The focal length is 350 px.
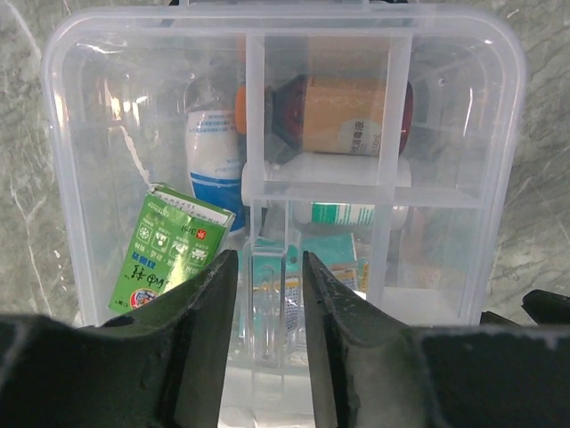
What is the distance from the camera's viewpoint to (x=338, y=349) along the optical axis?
0.059m

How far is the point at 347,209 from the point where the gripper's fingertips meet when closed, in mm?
69

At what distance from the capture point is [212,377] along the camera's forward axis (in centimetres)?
10.3

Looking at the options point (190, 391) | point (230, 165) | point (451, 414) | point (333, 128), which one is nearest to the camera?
point (451, 414)

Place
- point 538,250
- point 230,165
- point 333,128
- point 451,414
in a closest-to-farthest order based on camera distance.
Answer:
point 451,414 → point 333,128 → point 230,165 → point 538,250

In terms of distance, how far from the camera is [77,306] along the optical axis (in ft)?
0.970

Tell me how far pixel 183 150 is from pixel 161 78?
5.0 cm

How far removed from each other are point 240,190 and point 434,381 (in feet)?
0.654

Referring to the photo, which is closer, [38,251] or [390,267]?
[390,267]

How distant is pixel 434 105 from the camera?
0.225 metres

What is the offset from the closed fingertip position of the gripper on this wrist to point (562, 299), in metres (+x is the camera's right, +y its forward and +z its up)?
(0.143, 0.029, -0.024)

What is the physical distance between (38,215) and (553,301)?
354 millimetres

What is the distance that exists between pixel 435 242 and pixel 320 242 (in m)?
0.091

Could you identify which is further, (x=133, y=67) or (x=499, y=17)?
(x=133, y=67)

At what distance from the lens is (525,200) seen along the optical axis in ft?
0.776

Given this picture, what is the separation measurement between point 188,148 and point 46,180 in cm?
13.1

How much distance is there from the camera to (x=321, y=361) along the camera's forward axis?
84mm

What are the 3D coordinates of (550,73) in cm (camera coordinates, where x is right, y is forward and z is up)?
(16.6, 21.4, 8.9)

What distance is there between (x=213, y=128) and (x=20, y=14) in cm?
15.9

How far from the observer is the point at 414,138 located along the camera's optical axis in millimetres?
232

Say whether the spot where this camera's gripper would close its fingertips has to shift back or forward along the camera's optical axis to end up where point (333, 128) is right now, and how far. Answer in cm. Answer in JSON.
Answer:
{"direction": "forward", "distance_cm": 4.3}

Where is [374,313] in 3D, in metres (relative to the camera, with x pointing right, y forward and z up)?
(0.021, 0.082, -0.023)

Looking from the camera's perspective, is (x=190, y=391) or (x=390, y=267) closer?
(x=190, y=391)

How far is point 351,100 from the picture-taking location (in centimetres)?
18.6

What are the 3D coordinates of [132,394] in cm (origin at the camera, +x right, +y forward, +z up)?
(-2.4, 5.6, -2.9)

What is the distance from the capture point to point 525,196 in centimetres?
23.6

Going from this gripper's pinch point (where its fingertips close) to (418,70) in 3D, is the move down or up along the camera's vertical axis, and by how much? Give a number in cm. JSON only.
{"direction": "up", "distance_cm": 11.1}
